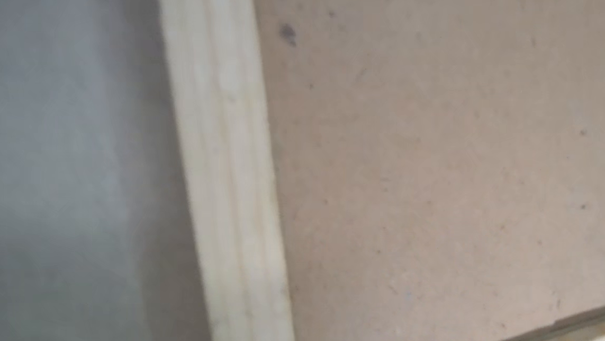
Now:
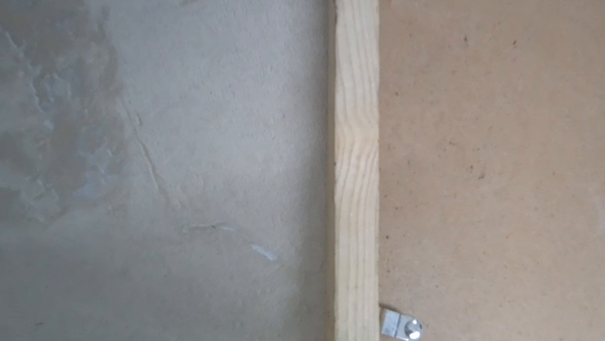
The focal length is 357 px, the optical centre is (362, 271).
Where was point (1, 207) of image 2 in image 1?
out of view
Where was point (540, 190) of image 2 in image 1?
out of view
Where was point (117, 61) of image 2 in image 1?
out of view
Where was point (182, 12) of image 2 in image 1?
out of view
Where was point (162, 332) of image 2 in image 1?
out of view
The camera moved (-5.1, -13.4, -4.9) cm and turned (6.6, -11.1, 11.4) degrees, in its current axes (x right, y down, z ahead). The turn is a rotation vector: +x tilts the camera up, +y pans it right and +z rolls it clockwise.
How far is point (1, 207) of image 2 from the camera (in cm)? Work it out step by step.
In image 1: out of view, so can't triangulate
Depth: about 10.8 cm
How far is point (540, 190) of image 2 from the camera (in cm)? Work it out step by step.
In image 1: out of view, so can't triangulate
Depth: about 14.4 cm
